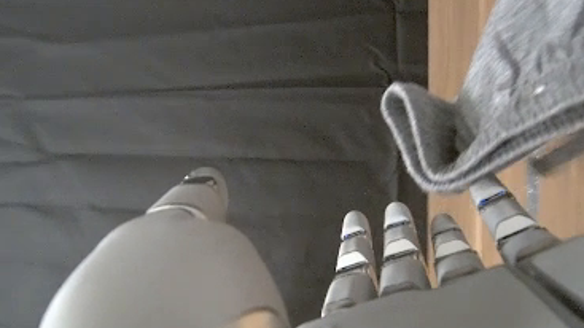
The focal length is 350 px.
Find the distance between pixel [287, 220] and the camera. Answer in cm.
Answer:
About 55.5 centimetres
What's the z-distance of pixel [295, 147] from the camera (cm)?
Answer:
About 55.9 centimetres
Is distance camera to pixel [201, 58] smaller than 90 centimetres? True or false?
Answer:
True
